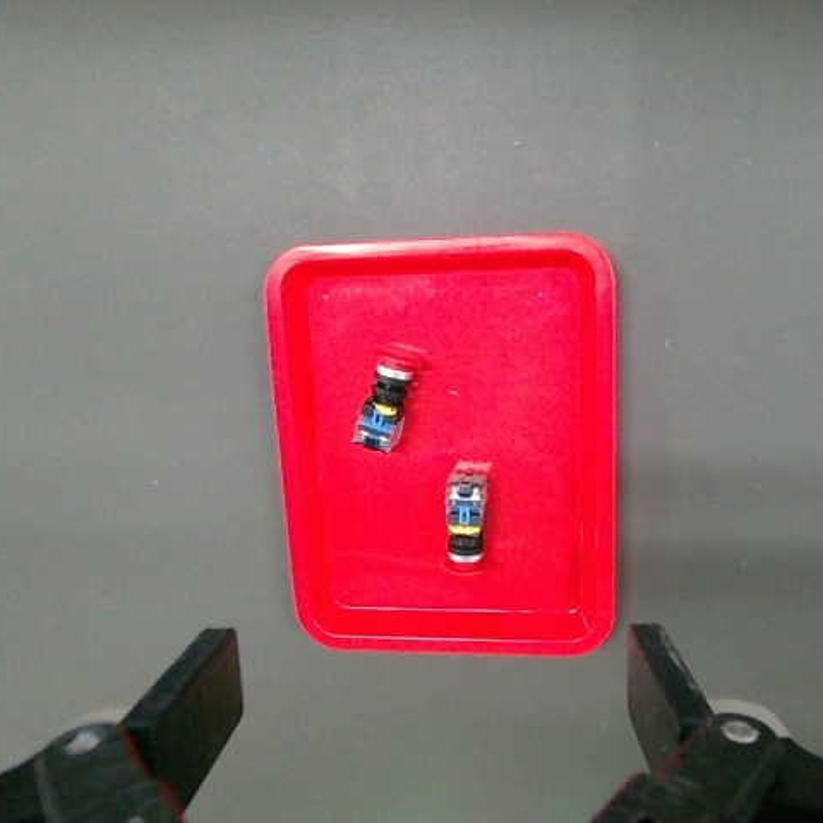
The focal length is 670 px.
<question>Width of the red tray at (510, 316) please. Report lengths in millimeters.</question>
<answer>Probably around 267 mm.</answer>
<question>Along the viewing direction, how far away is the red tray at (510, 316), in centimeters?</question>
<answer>Close to 51.5 cm.</answer>
